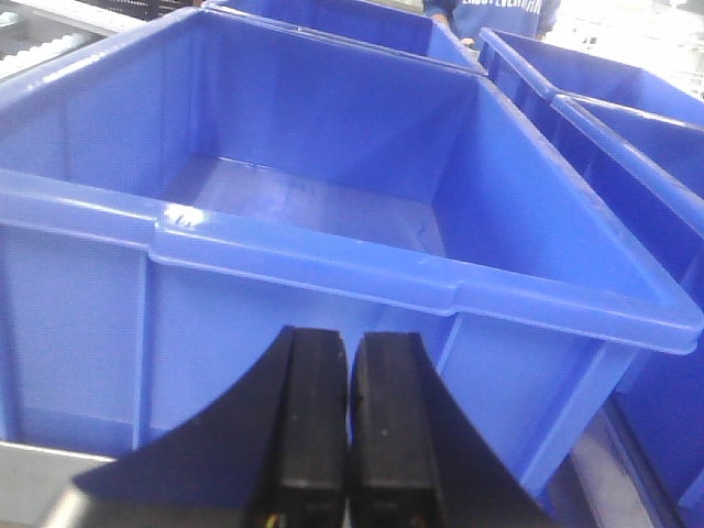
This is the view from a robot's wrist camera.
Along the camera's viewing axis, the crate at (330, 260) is 21 cm out.
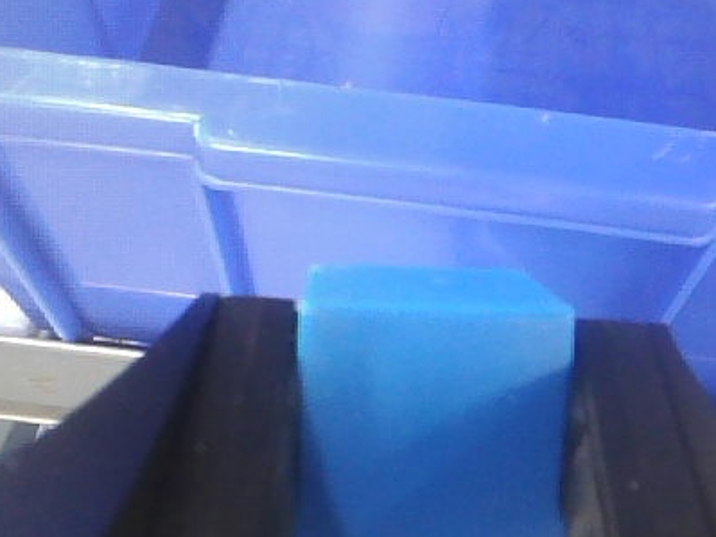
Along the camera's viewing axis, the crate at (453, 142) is 20 cm out.
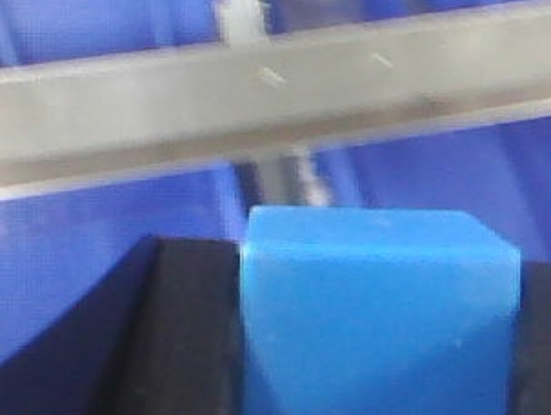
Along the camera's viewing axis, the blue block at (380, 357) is 11 cm out.
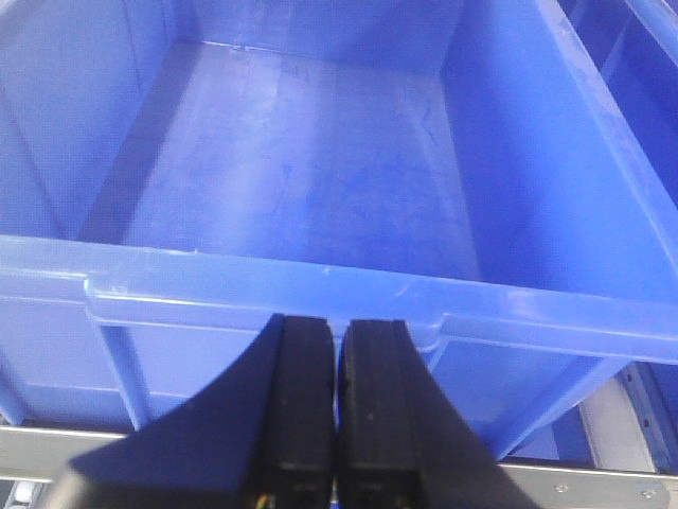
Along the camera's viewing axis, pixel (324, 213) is 44 cm out.
